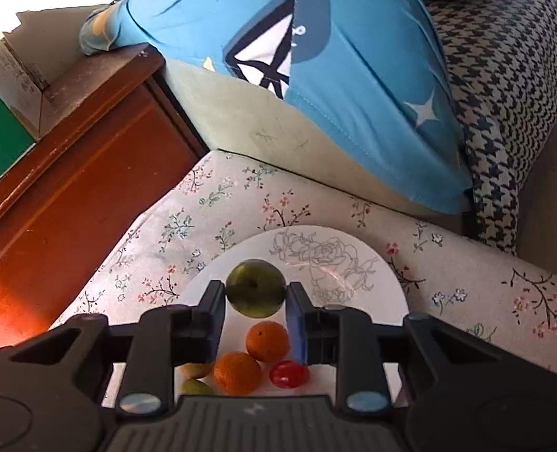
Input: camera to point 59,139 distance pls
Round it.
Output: 34 cm.
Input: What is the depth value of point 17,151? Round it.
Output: 31 cm.
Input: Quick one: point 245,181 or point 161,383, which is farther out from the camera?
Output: Point 245,181.
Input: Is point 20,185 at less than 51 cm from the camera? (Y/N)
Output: Y.
